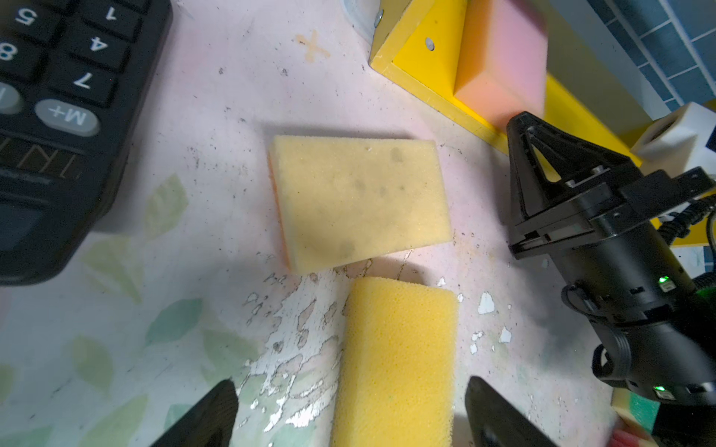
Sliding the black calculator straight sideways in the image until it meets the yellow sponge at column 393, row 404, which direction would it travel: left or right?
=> Right.
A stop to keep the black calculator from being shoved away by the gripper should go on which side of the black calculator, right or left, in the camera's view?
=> Left.
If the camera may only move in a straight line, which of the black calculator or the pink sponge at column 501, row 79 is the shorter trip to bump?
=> The black calculator.
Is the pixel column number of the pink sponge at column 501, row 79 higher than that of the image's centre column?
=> Yes.
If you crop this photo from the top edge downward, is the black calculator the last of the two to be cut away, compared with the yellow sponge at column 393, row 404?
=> No.
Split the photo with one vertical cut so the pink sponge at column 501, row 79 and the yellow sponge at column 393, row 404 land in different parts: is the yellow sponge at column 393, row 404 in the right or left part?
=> Left.
